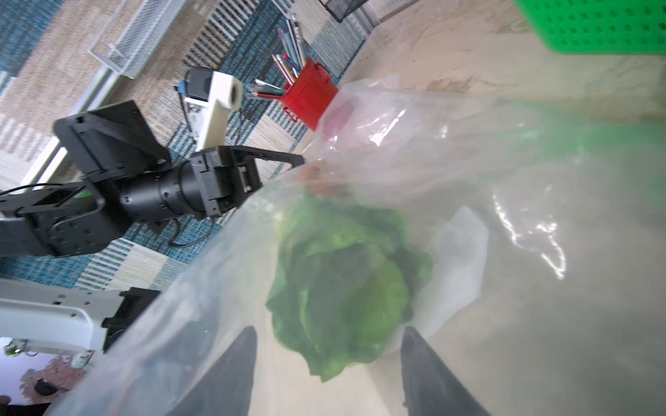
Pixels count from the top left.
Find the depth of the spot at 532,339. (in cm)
I'd say 13 cm.
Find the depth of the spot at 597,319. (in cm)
I'd say 11 cm.
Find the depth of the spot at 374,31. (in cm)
I'd say 60 cm.
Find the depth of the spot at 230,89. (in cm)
I'd say 25 cm.
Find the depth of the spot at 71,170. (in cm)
I'd say 53 cm.
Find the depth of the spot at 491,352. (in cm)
I'd say 14 cm.
